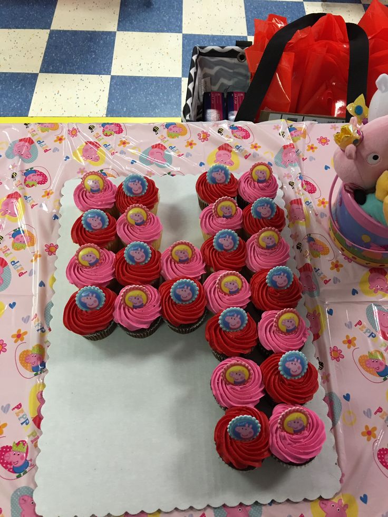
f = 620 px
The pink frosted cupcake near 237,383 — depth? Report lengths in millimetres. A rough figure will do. 801 mm
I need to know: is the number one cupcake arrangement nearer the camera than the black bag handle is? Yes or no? Yes
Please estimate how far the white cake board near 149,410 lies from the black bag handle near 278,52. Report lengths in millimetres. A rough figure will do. 654 mm
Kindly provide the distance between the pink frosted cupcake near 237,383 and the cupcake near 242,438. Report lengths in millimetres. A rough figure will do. 71 mm
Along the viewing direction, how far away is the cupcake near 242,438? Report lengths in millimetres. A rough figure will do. 763 mm
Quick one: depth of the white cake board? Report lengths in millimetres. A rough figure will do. 833 mm
